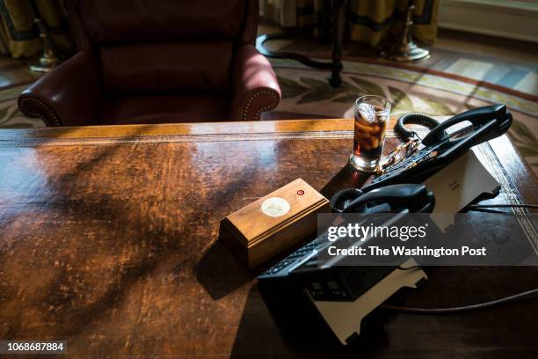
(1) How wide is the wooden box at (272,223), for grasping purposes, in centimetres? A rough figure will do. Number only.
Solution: 8
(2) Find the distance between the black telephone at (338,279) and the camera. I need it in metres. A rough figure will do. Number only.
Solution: 0.76
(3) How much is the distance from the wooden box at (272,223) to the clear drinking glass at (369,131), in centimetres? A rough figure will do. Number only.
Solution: 24
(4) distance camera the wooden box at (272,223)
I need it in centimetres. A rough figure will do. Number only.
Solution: 87
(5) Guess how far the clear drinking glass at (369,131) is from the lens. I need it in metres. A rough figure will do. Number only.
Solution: 0.99
